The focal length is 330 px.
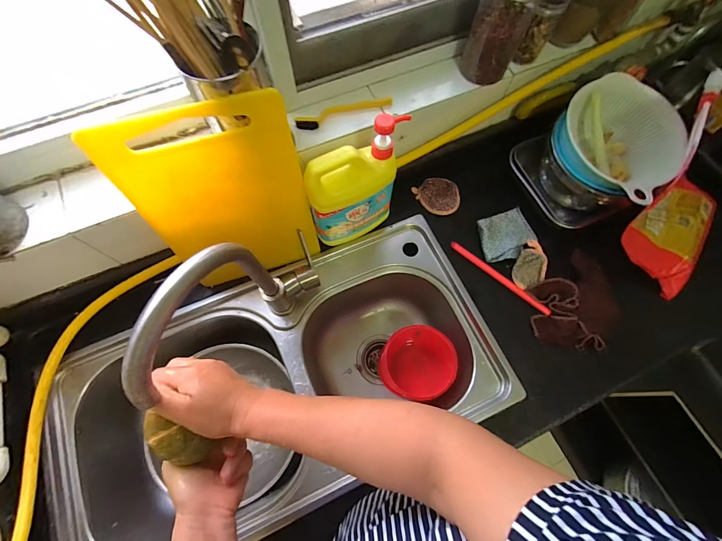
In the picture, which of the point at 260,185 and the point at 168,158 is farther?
the point at 260,185

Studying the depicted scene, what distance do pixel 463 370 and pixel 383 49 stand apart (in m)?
0.57

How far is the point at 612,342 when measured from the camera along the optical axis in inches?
22.66

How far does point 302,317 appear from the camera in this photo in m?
0.61

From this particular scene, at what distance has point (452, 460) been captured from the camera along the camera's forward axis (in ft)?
0.84

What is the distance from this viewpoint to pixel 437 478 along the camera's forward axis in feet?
0.89

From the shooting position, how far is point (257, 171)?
456 millimetres

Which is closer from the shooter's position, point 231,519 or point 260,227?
point 231,519

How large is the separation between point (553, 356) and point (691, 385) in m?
0.29

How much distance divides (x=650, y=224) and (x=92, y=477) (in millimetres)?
1043

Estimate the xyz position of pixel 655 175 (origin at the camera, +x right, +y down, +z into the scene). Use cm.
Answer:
(53.6, -17.2, 60.4)

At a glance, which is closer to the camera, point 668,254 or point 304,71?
point 304,71

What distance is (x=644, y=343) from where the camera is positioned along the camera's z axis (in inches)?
27.73

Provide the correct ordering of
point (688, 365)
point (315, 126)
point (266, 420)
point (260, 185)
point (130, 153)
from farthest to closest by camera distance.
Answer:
point (688, 365), point (315, 126), point (260, 185), point (130, 153), point (266, 420)

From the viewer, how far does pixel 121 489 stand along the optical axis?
0.56 meters

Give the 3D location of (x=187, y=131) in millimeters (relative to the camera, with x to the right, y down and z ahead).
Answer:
(-271, -217, 518)

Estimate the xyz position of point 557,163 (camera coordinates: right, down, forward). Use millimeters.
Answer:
(364, -199, 613)

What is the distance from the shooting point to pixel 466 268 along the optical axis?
0.62 metres

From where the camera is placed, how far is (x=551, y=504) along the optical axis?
0.20m

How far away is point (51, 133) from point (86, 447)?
0.49 m

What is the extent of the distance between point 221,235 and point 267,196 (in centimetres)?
10.3

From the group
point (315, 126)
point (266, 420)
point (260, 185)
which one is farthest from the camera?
point (315, 126)

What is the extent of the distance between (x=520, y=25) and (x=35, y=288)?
908mm
